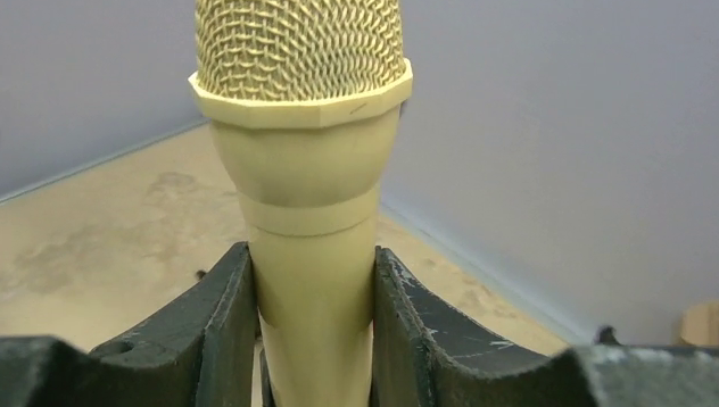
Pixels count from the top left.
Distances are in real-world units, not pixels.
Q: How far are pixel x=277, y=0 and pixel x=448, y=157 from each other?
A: About 57 centimeters.
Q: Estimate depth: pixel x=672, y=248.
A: It's 51 centimeters away.
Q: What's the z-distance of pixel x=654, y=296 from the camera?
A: 55 centimeters from the camera.
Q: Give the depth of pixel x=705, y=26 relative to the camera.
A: I'd estimate 42 centimeters.
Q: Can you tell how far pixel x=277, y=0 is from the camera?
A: Somewhere near 9 centimeters.
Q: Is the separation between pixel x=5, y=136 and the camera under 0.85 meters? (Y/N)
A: Y.
